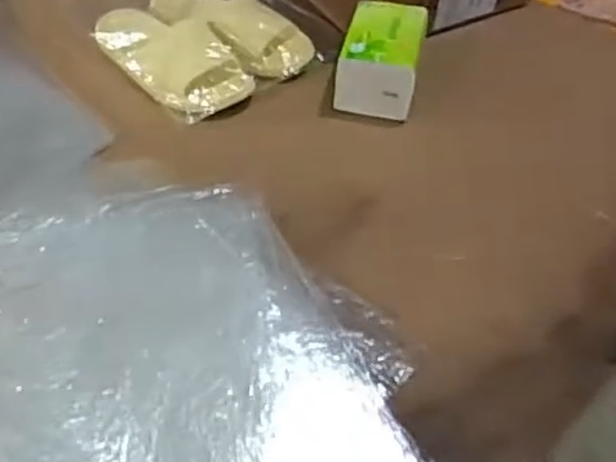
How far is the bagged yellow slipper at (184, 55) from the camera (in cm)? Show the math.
Edge pixels: (122, 8), (227, 108)
Real span across the line of sight ≈ 18.4 cm
Apparent span = √((227 - 122)² + (108 - 8)²) = 145 px
Focal length ≈ 720 px
Depth = focal length × real span / apparent span = 720 × 18.4 / 145 = 91.4 cm
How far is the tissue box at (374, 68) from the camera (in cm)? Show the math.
Edge pixels: (390, 1), (366, 116)
Real span across the line of sight ≈ 14.4 cm
Apparent span = √((390 - 366)² + (116 - 1)²) = 117 px
Depth = focal length × real span / apparent span = 720 × 14.4 / 117 = 88.6 cm
